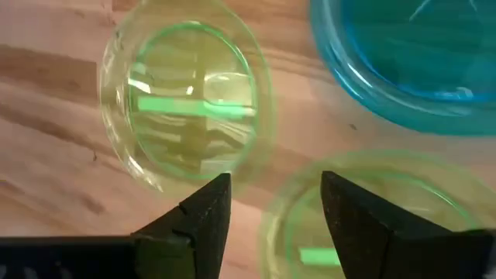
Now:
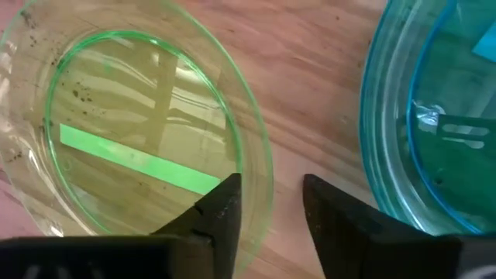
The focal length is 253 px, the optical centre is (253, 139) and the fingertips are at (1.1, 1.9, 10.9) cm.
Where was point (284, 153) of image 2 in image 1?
[280, 74]
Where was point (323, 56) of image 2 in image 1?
[290, 5]
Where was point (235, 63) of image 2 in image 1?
[246, 24]
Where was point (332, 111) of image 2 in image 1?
[303, 37]
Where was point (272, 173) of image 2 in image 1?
[272, 92]
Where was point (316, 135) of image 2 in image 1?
[297, 56]
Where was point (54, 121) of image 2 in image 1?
[133, 96]
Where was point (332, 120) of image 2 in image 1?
[304, 43]
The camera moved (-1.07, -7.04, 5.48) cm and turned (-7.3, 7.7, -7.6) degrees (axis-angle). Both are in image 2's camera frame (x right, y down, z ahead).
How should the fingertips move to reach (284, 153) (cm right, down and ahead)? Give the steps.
Same point in image 1: (280, 74)
Lens distortion: small
With the camera's turn undone = (280, 74) rotated by (7.3, -7.7, 7.6) degrees = (257, 41)
Disparity in y = 41 − 153 = -112 px
Pixels from centre = 41 − 139 = -98 px
Depth = (focal length × move down − pixels from centre × move ahead) / disparity = (253 × (-7.04) − (-98) × 5.48) / (-112) = (-1781.12 − (-537.04)) / (-112) = -1244.08 / (-112) = 11.1 cm
Right of the camera = (x − centre x) × depth / focal length = (284 − 253) × 11.1 / 253 = 1.4 cm
Down from the camera = (y − centre y) × depth / focal length = (153 − 139) × 11.1 / 253 = 0.6 cm
Offset = (right, down, depth) − fingertips = (1.4, 0.6, 11.1) − (1.1, 1.9, 10.9) = (0.3, -1.3, 0.2) cm
Between the fingers? maybe
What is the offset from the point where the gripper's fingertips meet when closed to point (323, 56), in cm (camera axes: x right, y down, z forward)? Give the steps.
Same point in image 1: (290, 5)
Lens distortion: small
With the camera's turn undone = (290, 5) rotated by (7.3, -7.7, 7.6) degrees = (278, -32)
Disparity in y = -32 − 56 = -88 px
Pixels from centre = -32 − 139 = -171 px
Depth = (focal length × move down − pixels from centre × move ahead) / disparity = (253 × (-7.04) − (-171) × 5.48) / (-88) = (-1781.12 − (-937.08)) / (-88) = -844.04 / (-88) = 9.6 cm
Right of the camera = (x − centre x) × depth / focal length = (323 − 253) × 9.6 / 253 = 2.7 cm
Down from the camera = (y − centre y) × depth / focal length = (56 − 139) × 9.6 / 253 = -3.1 cm
Offset = (right, down, depth) − fingertips = (2.7, -3.1, 9.6) − (1.1, 1.9, 10.9) = (1.6, -5.0, -1.3) cm
Between the fingers? no
